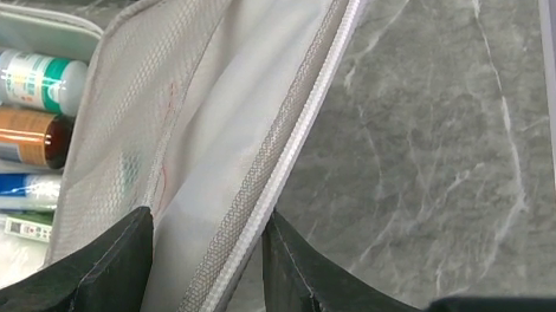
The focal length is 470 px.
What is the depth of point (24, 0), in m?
0.425
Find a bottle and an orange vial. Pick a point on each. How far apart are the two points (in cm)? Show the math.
Bottle: at (28, 80), depth ≈ 36.5 cm
Orange vial: at (31, 137), depth ≈ 35.8 cm
Offset across the image ≈ 4.6 cm
Depth offset = 36.5 − 35.8 = 0.7 cm
Distance = √(offset across the image² + depth offset²) = √(4.6² + 0.7²) = 4.7 cm
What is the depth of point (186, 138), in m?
0.186
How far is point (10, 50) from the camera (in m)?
0.376
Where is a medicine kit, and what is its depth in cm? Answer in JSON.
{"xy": [84, 137], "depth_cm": 30.3}
